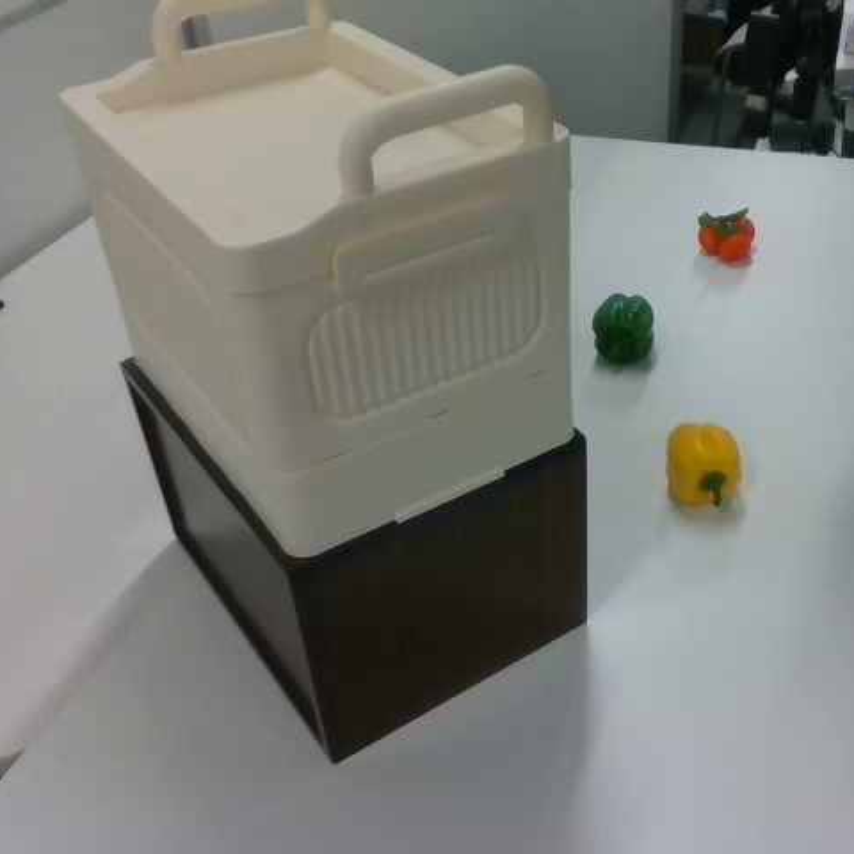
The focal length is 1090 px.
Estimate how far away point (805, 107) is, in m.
1.026
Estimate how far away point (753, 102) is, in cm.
94.9
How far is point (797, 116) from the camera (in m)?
1.033
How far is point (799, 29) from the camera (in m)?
0.938
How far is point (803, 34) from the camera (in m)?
0.936
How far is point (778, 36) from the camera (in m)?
0.907
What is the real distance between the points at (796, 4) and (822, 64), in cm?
9.9
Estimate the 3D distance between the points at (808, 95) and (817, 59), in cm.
3.9
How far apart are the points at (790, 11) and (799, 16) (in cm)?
1.4
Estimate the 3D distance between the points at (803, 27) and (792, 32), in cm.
1.6
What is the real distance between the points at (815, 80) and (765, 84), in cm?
12.0
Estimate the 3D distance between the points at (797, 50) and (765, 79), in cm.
4.8
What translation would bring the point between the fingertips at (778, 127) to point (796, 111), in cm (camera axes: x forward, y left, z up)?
3.0, -2.4, 2.3
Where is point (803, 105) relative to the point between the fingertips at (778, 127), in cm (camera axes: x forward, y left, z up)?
2.4, -2.9, 2.7
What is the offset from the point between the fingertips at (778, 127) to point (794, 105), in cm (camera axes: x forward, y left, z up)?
2.9, -2.2, 2.8
